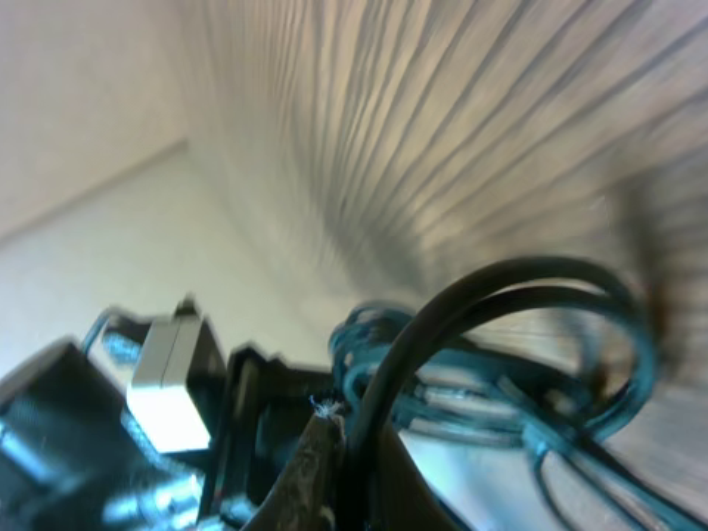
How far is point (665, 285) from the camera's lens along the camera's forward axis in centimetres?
10.0

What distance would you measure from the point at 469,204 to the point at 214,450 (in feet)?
0.51

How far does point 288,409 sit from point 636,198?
0.18 m

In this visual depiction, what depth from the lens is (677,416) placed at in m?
0.12

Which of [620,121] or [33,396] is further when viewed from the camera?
[33,396]

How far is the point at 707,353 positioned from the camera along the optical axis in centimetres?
10.1

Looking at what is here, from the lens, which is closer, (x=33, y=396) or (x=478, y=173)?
(x=478, y=173)

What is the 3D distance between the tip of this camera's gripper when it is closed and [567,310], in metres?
0.07

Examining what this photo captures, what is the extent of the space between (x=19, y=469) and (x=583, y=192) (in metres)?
0.27

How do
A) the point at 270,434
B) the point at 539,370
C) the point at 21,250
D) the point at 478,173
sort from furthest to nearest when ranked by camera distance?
1. the point at 21,250
2. the point at 270,434
3. the point at 539,370
4. the point at 478,173

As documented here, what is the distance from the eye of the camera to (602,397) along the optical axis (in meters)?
0.15

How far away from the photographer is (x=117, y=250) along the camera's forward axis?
888 mm

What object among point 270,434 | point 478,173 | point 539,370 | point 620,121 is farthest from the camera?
point 270,434

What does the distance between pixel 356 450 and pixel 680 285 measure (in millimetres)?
75

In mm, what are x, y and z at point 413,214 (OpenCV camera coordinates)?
(23, -20, 186)

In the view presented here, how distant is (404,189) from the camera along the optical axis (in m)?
0.18

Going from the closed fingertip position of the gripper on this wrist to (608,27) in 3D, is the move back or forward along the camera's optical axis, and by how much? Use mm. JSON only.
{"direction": "back", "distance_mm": 17}

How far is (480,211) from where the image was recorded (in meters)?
0.14

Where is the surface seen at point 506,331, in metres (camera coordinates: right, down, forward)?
(0.056, 0.024, 0.175)

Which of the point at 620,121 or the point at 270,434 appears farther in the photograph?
the point at 270,434

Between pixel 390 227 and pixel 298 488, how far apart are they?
0.16 meters

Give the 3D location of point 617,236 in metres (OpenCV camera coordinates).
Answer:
(0.058, -0.006, 0.104)

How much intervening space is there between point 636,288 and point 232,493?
17.8 centimetres

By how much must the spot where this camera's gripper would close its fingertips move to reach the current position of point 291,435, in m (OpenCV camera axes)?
(-0.031, 0.044, 0.127)

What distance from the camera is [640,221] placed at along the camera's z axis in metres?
0.10

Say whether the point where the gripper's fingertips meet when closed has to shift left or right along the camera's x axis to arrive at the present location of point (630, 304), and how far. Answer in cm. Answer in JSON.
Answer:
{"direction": "right", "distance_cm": 6.3}

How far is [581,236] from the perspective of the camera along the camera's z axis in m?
0.11
